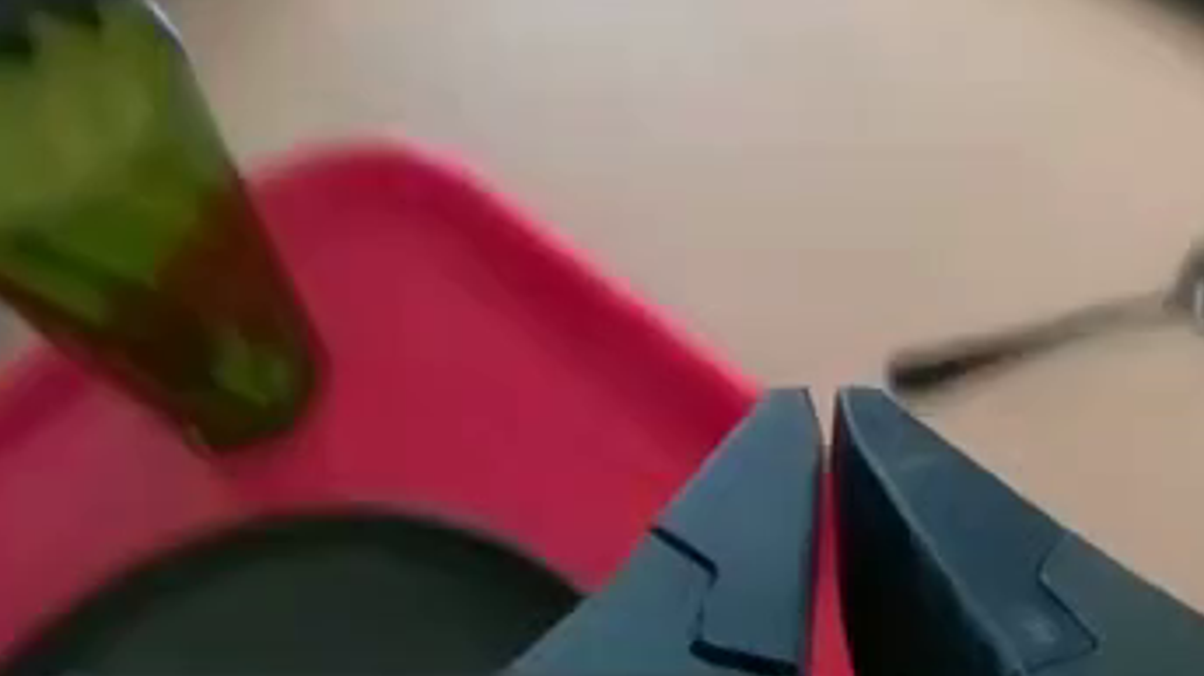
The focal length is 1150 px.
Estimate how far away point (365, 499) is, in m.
0.432
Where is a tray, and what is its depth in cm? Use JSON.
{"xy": [519, 408], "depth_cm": 45.2}
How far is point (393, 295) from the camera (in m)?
0.486
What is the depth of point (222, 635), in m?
0.396
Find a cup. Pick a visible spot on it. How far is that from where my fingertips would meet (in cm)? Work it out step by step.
Where the fingertips would meet: pixel (849, 456), depth ~ 10.9 cm
Cup: pixel (36, 155), depth ~ 34.1 cm
Forward = object depth - fingertip depth = 34.1 - 10.9 = 23.2 cm
Right of the fingertips ~ -22.2 cm
Down from the fingertips ~ -5.0 cm
Total distance = sqrt(forward**2 + right**2 + down**2) = sqrt(23.2**2 + (-22.2)**2 + (-5.0)**2) = 32.5 cm
